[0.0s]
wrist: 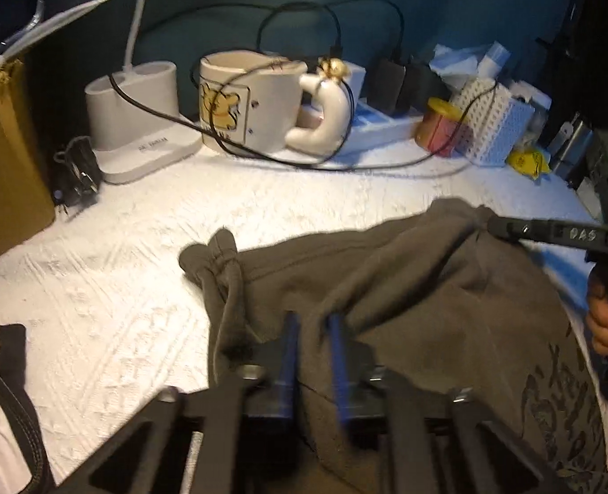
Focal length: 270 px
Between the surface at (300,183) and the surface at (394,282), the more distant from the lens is the surface at (300,183).
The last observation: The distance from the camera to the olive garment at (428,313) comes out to 0.136 meters.
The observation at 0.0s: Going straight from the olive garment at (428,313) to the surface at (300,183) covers 0.137 meters.
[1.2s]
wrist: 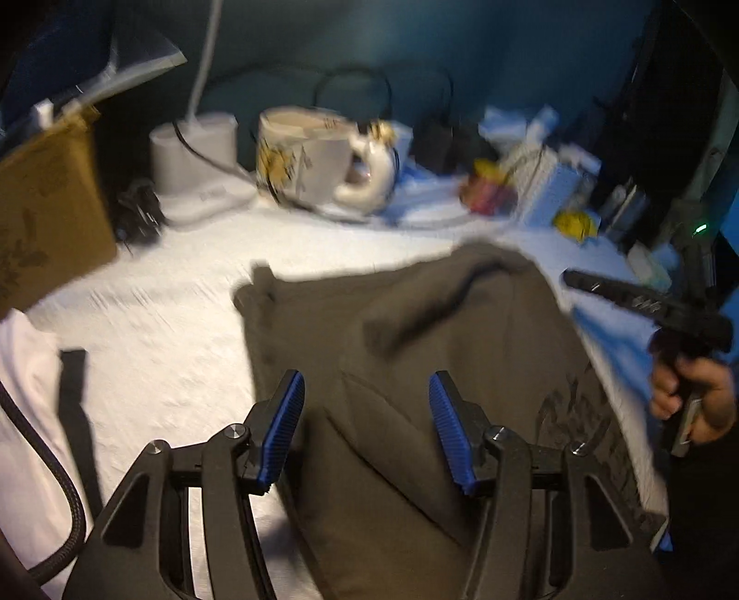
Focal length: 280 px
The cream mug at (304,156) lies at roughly 0.215 meters from the camera.
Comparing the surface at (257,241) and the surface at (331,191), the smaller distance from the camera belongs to the surface at (257,241).
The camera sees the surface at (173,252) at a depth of 0.184 meters.
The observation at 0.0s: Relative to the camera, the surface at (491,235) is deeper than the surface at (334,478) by 0.114 meters.
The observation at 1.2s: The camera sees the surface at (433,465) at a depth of 0.109 meters.
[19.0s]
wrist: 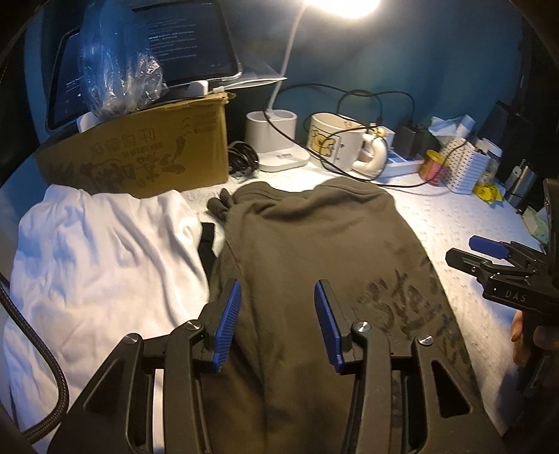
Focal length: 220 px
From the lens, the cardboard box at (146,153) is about 0.204 meters away.
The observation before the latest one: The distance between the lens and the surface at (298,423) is 0.129 meters.
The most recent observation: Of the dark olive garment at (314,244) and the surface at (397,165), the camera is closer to the dark olive garment at (314,244).
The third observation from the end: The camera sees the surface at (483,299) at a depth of 0.149 meters.
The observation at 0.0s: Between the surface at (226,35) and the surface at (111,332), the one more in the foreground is the surface at (111,332).
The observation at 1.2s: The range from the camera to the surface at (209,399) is 0.131 meters.
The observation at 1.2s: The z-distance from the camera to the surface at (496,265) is 0.224 meters.
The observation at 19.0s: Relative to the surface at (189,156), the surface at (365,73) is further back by 0.040 meters.
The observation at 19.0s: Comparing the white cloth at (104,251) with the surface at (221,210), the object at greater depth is the surface at (221,210).
